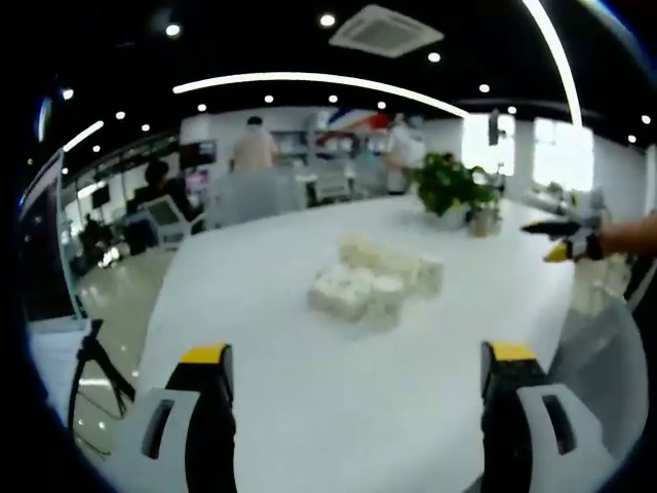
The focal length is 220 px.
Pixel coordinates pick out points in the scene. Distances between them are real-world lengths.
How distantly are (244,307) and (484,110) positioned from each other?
6525mm

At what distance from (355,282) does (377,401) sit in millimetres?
214

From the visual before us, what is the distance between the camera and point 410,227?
86.0 cm

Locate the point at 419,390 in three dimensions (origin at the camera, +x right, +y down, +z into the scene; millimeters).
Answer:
(94, 188, 245)

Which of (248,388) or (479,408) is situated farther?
(248,388)

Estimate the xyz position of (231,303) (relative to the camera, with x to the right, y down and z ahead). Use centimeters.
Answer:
(-26.4, 11.3, 42.6)

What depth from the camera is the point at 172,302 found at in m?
0.409

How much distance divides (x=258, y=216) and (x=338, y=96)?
5478 millimetres

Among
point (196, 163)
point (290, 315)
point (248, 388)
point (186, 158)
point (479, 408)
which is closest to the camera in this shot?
point (479, 408)

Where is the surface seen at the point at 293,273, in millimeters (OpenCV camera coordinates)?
(-147, 54, 547)

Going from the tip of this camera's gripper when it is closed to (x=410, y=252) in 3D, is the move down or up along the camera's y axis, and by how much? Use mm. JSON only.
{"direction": "up", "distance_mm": 51}

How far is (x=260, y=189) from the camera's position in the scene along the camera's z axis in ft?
3.368

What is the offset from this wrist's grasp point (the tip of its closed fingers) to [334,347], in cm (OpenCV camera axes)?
(-2.3, 10.2, 20.3)

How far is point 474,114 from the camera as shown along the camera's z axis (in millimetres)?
4357

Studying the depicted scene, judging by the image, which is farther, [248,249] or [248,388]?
[248,249]

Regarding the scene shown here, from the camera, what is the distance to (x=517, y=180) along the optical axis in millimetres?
3972

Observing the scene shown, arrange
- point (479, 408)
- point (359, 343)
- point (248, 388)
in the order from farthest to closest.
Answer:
point (359, 343), point (248, 388), point (479, 408)

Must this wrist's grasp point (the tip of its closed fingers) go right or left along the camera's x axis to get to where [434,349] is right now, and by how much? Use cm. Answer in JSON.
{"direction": "right", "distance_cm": 13.9}

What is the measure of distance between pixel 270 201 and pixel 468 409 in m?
1.134

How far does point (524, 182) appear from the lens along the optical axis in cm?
383.5

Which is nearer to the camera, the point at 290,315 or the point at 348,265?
the point at 290,315

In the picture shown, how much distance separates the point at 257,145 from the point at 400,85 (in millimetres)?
4084

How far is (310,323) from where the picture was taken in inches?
15.02

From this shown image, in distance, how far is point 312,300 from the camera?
0.415 m

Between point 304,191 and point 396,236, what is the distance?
2.355 metres

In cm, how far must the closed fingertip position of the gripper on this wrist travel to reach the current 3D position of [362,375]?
19.8

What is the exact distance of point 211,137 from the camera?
11.920ft
